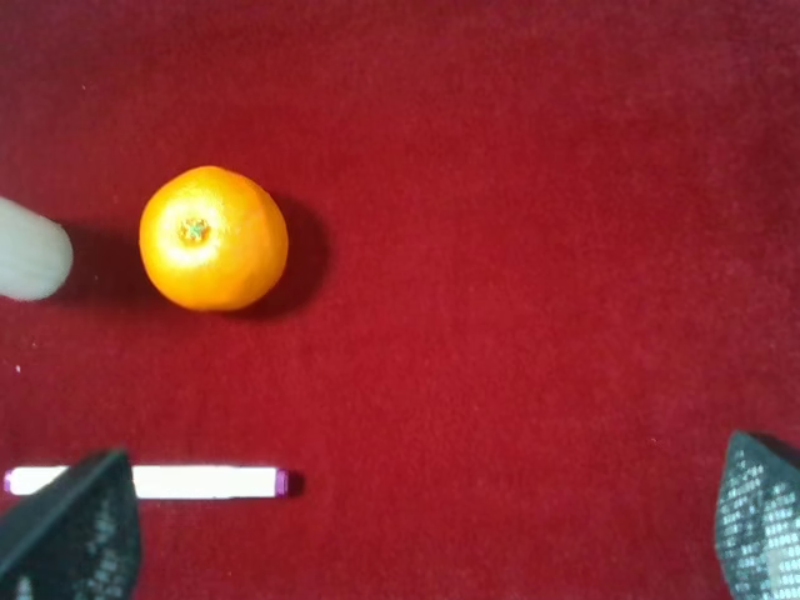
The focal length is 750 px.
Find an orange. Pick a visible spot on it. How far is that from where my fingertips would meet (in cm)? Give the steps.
Where the fingertips would meet: at (426, 498), depth ≈ 12.0 cm
Orange: at (213, 230), depth ≈ 37.8 cm
Forward = object depth − fingertip depth = 37.8 − 12.0 = 25.8 cm
Right of the fingertips ≈ -9.7 cm
Down from the fingertips ≈ -6.8 cm
Distance = √(forward² + right² + down²) = √(25.8² + (-9.7)² + (-6.8)²) = 28.4 cm
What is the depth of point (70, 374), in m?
0.430
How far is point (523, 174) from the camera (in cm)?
42.7
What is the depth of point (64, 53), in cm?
47.1
